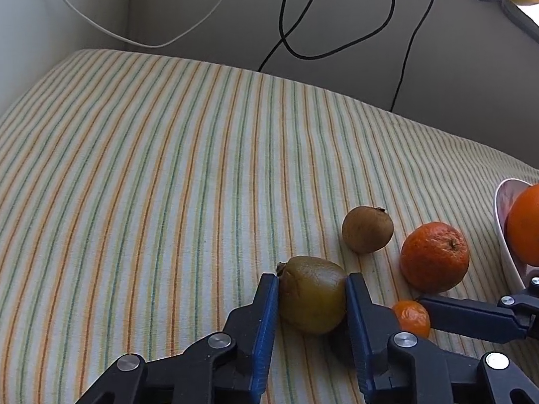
<question>Which side edge of the image, right or left, would the striped cloth at pixel 137,193 reach if pushed sideways along the longest route out?</question>
<answer>right</answer>
<question>Of the left or right border of the picture, which does the brown fruit at pixel 366,226 sit nearer to?</question>
<answer>right</answer>
<question>Of left or right, which half of the picture lacks the brown fruit at pixel 366,226?</question>
<answer>left</answer>
